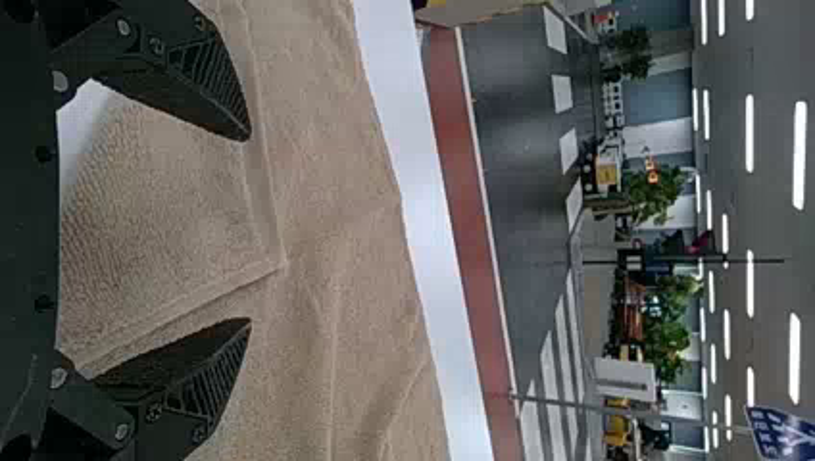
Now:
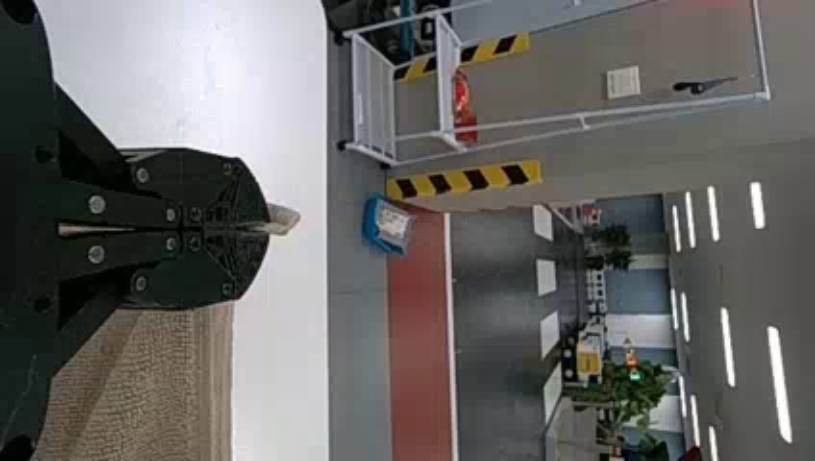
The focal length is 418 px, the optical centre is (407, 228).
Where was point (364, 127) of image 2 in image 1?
out of view
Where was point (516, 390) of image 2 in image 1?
[541, 205]
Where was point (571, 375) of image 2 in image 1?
[591, 188]
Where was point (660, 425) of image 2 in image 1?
[675, 222]
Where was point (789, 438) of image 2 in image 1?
[800, 206]
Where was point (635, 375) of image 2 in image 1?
[653, 178]
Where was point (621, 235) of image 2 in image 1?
[640, 38]
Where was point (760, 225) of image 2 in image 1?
out of view
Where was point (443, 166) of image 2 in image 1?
out of view
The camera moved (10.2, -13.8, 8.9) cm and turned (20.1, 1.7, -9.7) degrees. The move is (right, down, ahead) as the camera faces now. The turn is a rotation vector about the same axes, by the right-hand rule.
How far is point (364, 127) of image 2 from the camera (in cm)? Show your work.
Same point in image 1: out of view, so can't triangulate
Depth by eye ≈ 193.3 cm
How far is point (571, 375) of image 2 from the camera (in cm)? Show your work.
Same point in image 1: (591, 188)
Lens distortion: small
With the camera's turn undone = (591, 188) rotated by (-20.1, -1.7, 9.7) degrees = (575, 368)
Disparity in y = 368 - 375 = -7 px, too small to triangulate
Depth by eye ≈ 795.5 cm
